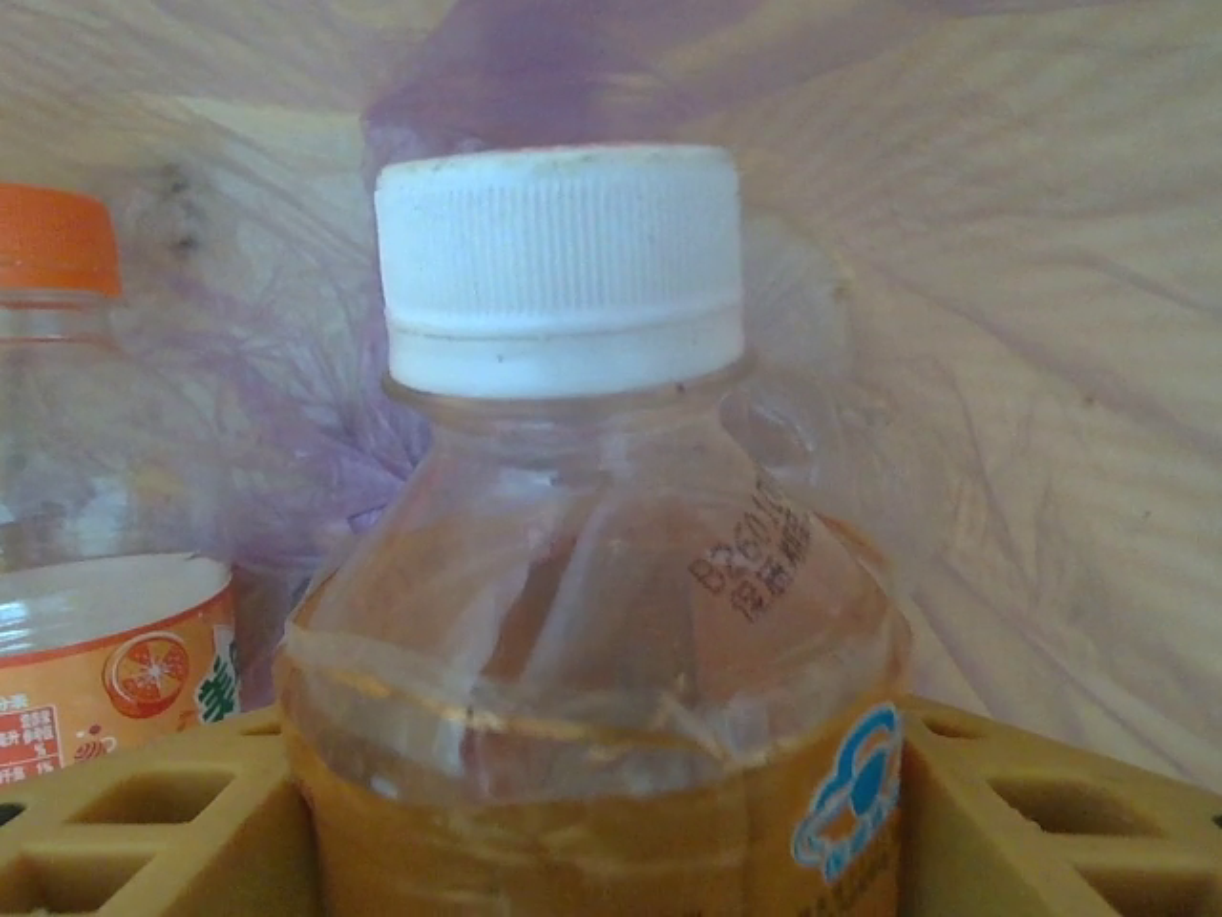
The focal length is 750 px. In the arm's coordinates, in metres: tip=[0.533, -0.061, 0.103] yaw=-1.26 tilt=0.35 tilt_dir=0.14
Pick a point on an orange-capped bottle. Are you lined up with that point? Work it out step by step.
Orange-capped bottle: at (58, 383)
Spot straight below the gripper: (612, 725)
Offset right in the picture: about -0.095 m
Offset up in the picture: about 0.041 m
Picture right, in the arm's axes = (cos(yaw), sin(yaw)) = (cos(-1.26), sin(-1.26)) = (0.306, -0.952)
Picture up, in the arm's axes = (-sin(yaw), cos(yaw)) = (0.952, 0.306)
Move = offset right * picture right + offset up * picture up = -0.095 * (0.306, -0.952) + 0.041 * (0.952, 0.306) = (0.010, 0.103) m
Goal = tip + move = (0.533, -0.061) + (0.010, 0.103) = (0.543, 0.042) m
Length of the move = sqrt(0.010^2 + 0.103^2) = 0.103 m
Lined up (within 0.02 m)? 0.103 >= 0.02, so no
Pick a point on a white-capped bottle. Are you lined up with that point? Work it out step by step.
White-capped bottle: at (575, 575)
Spot straight below the gripper: (612, 725)
Offset right in the picture: about -0.004 m
Offset up in the picture: about 0.026 m
Picture right, in the arm's axes = (cos(yaw), sin(yaw)) = (cos(-1.26), sin(-1.26)) = (0.306, -0.952)
Picture up, in the arm's axes = (-sin(yaw), cos(yaw)) = (0.952, 0.306)
Move = offset right * picture right + offset up * picture up = -0.004 * (0.306, -0.952) + 0.026 * (0.952, 0.306) = (0.024, 0.012) m
Goal = tip + move = (0.533, -0.061) + (0.024, 0.012) = (0.557, -0.049) m
Length of the move = sqrt(0.024^2 + 0.012^2) = 0.027 m
Lined up (within 0.02 m)? 0.027 >= 0.02, so no
